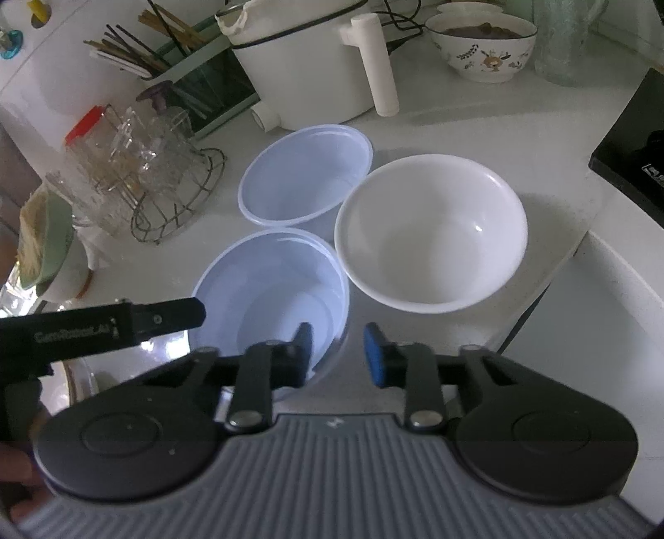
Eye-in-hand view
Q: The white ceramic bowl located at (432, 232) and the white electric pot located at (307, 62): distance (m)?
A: 0.210 meters
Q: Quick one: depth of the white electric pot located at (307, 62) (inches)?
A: 10.6 inches
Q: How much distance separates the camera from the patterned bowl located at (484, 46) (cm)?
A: 25.5 centimeters
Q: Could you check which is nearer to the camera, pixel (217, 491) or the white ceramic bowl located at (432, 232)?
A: Pixel (217, 491)
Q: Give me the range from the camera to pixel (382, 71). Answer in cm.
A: 25.2 centimeters
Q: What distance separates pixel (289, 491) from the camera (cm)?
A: 3.7 centimeters
